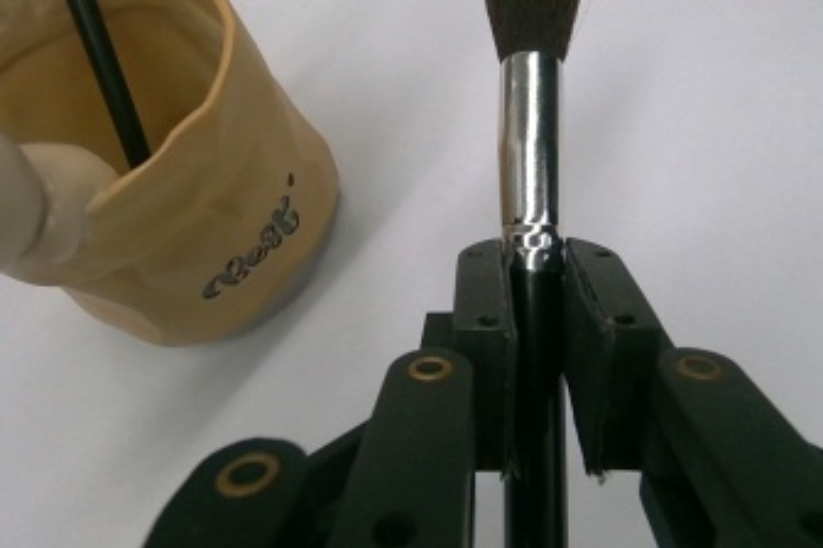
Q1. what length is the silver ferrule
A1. 3.8 cm

